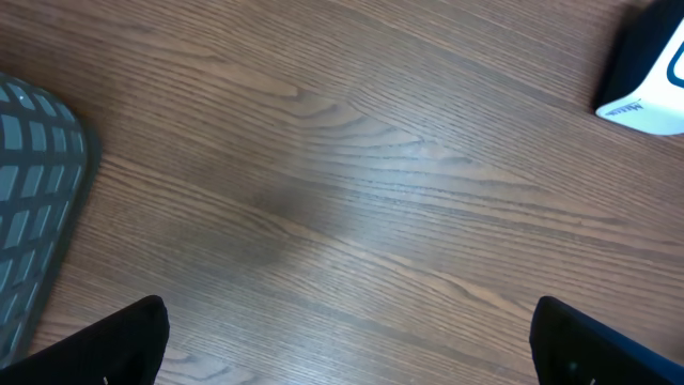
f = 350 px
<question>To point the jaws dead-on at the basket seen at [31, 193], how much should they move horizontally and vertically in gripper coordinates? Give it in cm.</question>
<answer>21.1 left; 3.0 down</answer>
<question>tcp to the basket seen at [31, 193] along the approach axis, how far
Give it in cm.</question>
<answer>13.8</answer>
